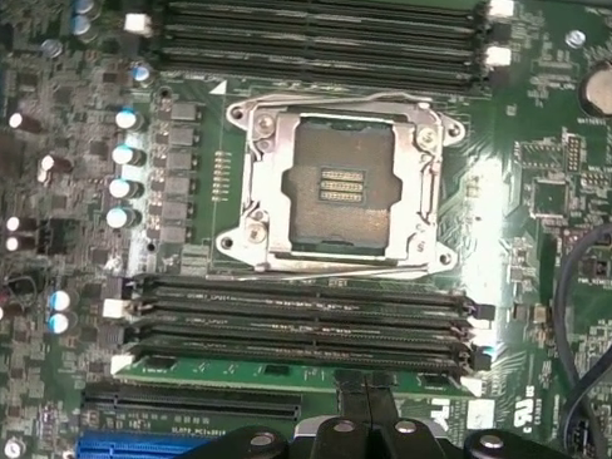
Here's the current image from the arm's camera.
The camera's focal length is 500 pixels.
Input: Let me know the depth of the white clips located at [473, 384]. (Unit: meters)
Output: 0.196 m
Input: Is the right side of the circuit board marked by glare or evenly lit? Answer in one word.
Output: Glare
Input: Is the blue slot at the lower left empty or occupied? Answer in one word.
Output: Empty
Input: Are the camera and the ram located at [279, 374] more than 0.35 m apart? True or false?
Output: False
Input: Give me the direct distance from the green motherboard located at [542, 151] to the square metal socket located at [337, 182]. (Unit: meters)
Output: 0.093 m
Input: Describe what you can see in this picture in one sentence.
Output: A green computer motherboard is seen from above, with a metal-framed processor socket between two banks of dark memory slots, a blue slot at the lower left, and a dark gripper at the bottom edge.
